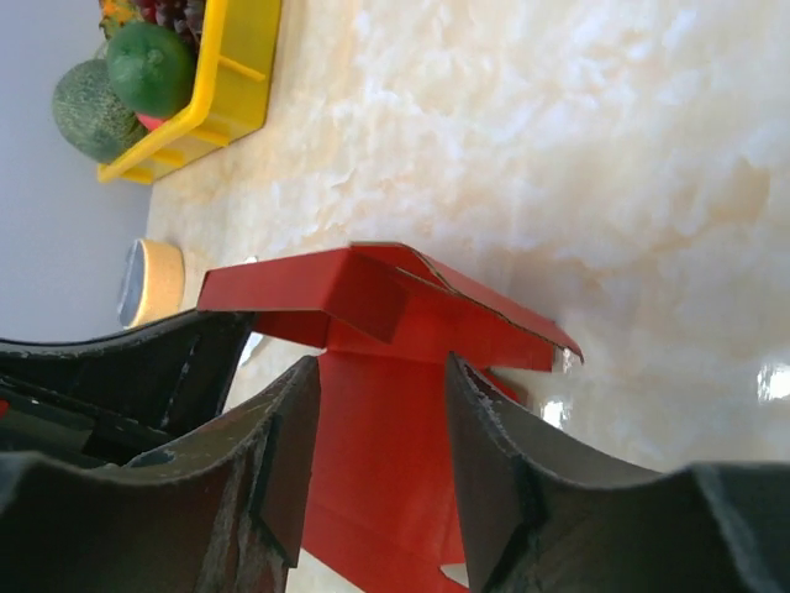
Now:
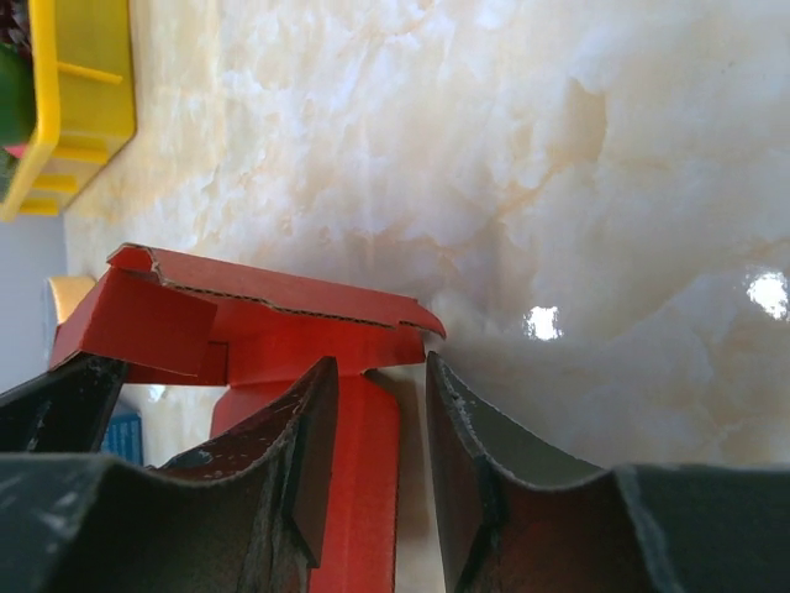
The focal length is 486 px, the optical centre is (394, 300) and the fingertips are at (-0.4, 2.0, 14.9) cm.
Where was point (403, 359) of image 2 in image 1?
[532, 365]
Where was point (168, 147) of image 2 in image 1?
[299, 144]
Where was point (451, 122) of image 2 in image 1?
[617, 172]
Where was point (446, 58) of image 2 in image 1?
[622, 120]
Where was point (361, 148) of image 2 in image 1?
[521, 178]
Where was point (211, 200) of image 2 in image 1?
[342, 197]
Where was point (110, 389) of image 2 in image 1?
[243, 333]
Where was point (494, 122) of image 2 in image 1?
[660, 178]
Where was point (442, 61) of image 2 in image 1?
[618, 122]
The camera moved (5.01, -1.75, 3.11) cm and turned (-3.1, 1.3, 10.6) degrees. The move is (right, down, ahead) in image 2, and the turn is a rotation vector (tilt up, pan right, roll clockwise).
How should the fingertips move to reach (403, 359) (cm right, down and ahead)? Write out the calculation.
Same point in image 1: (532, 365)
Lens distortion: small
With the camera's turn undone = (532, 365) rotated by (3.1, -1.3, -10.6) degrees = (527, 313)
Parallax in x = 527 − 403 = 124 px
Pixels from centre = 527 − 394 = 133 px
Depth = (focal length × move right − pixels from centre × move ahead) ÷ parallax = (486 × 5.01 − 133 × 3.11) ÷ 124 = (2434.86 − 413.63) ÷ 124 = 2021.23 ÷ 124 = 16.3 cm
Right of the camera = (x − centre x) × depth ÷ focal length = (403 − 394) × 16.3 ÷ 486 = 0.3 cm
Down from the camera = (y − centre y) × depth ÷ focal length = (359 − 300) × 16.3 ÷ 486 = 2.0 cm
Offset = (right, down, depth) − fingertips = (0.3, 2.0, 16.3) − (-0.4, 2.0, 14.9) = (0.7, 0.0, 1.4) cm
Between the fingers? maybe
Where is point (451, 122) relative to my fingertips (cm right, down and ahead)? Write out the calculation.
Same point in image 1: (617, 172)
Lens distortion: small
With the camera's turn undone = (617, 172) rotated by (3.1, -1.3, -10.6) degrees = (578, 107)
Parallax in x = 578 − 451 = 127 px
Pixels from centre = 578 − 394 = 184 px
Depth = (focal length × move right − pixels from centre × move ahead) ÷ parallax = (486 × 5.01 − 184 × 3.11) ÷ 127 = (2434.86 − 572.24) ÷ 127 = 1862.62 ÷ 127 = 14.7 cm
Right of the camera = (x − centre x) × depth ÷ focal length = (451 − 394) × 14.7 ÷ 486 = 1.7 cm
Down from the camera = (y − centre y) × depth ÷ focal length = (122 − 300) × 14.7 ÷ 486 = -5.4 cm
Offset = (right, down, depth) − fingertips = (1.7, -5.4, 14.7) − (-0.4, 2.0, 14.9) = (2.1, -7.4, -0.2) cm
Between the fingers? no
